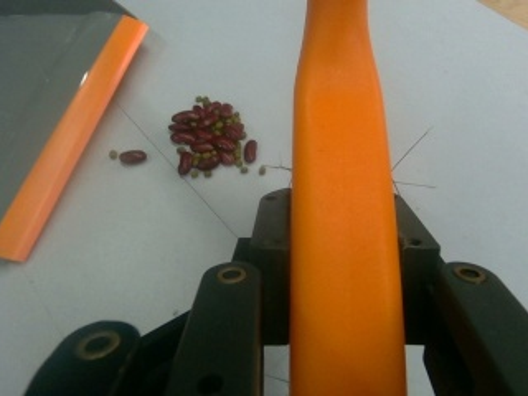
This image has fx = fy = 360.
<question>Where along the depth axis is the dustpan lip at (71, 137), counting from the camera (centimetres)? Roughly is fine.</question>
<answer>20 cm</answer>
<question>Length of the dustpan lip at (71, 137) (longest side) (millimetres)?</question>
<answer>163 mm</answer>
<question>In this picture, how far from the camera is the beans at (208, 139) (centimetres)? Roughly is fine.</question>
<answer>22 cm</answer>
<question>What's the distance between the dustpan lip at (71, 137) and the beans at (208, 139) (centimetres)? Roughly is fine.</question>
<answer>8 cm</answer>
